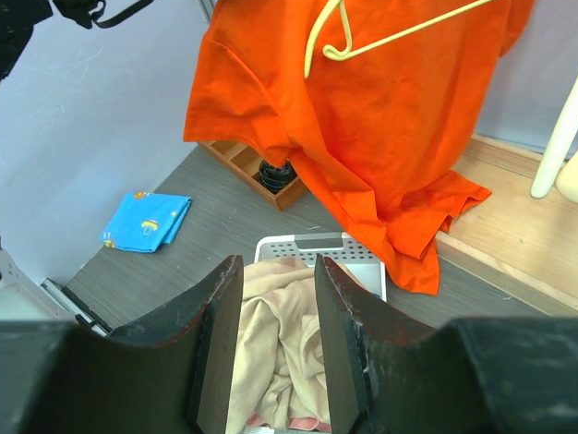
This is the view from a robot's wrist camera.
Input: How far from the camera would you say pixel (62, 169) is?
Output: About 76.4 centimetres.
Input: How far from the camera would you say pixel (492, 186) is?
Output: About 65.9 centimetres.
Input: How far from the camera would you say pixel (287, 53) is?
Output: About 37.5 centimetres.
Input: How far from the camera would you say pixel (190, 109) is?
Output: About 41.8 centimetres.
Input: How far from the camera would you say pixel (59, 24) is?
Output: About 67.4 centimetres.
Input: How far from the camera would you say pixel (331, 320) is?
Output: About 9.8 centimetres.
